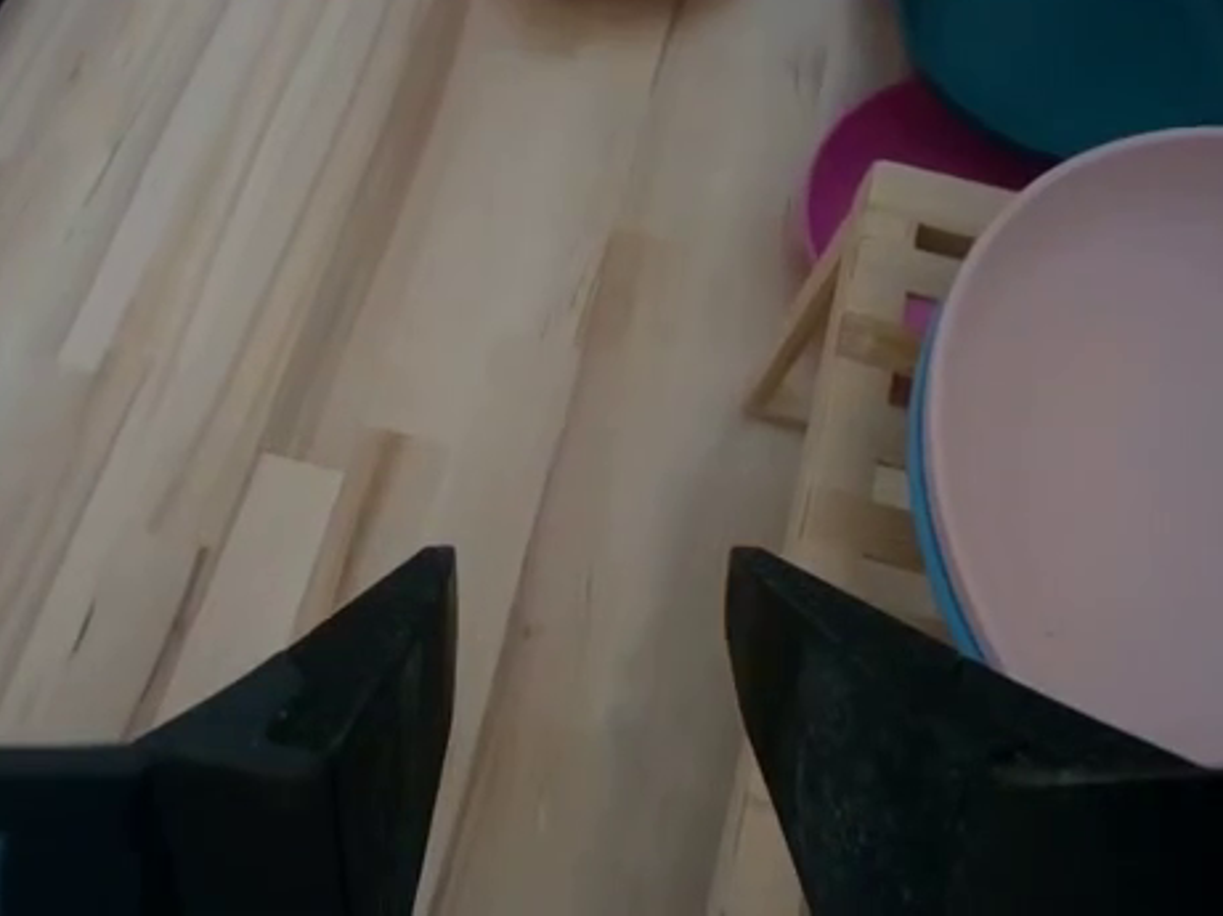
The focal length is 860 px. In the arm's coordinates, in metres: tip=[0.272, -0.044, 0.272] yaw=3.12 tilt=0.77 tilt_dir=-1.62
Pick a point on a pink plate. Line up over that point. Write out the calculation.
Pink plate: at (1150, 396)
Where the gripper would land: (539, 758)
Error right in the picture ≈ 0.147 m
Error up in the picture ≈ 0.069 m
Picture right, in the arm's axes = (cos(yaw), sin(yaw)) = (cos(3.12), sin(3.12)) = (-1.000, 0.022)
Picture up, in the arm's axes = (-sin(yaw), cos(yaw)) = (-0.022, -1.000)
Move = error right × picture right + error up × picture up = 0.147 × (-1.000, 0.022) + 0.069 × (-0.022, -1.000) = (-0.149, -0.066) m
New position = tip + move = (0.272, -0.044) + (-0.149, -0.066) = (0.123, -0.110) m
Length of the move = √((-0.149)² + (-0.066)²) = 0.163 m
Already lined up (within 0.02 m)? 0.163 ≥ 0.02, so no
